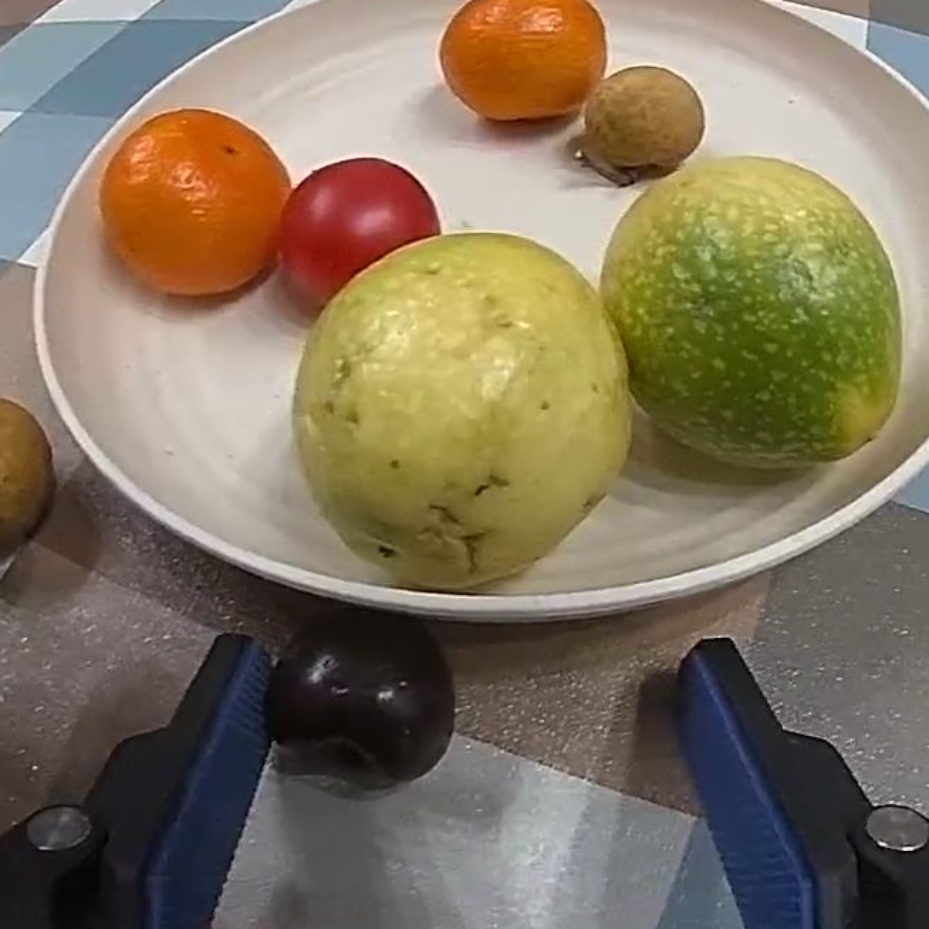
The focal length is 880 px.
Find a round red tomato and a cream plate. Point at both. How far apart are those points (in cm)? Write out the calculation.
Round red tomato: at (347, 210), depth ≈ 17.5 cm
Cream plate: at (174, 391), depth ≈ 18.3 cm
Offset in the image plane ≈ 5.4 cm
Depth offset = 18.3 - 17.5 = 0.8 cm
Total distance = sqrt(offset in the image plane^2 + depth offset^2) = sqrt(5.4^2 + 0.8^2) = 5.5 cm
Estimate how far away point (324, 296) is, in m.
0.181
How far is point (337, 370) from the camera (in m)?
0.124
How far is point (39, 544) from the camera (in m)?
0.173
